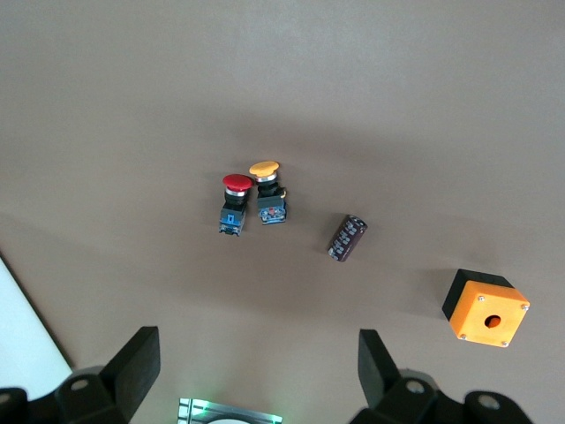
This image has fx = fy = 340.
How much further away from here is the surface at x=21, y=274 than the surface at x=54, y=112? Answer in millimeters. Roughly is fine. 105 mm
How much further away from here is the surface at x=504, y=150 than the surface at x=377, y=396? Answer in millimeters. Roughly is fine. 312 mm
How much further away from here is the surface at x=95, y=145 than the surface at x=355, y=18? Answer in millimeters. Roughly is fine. 79 mm
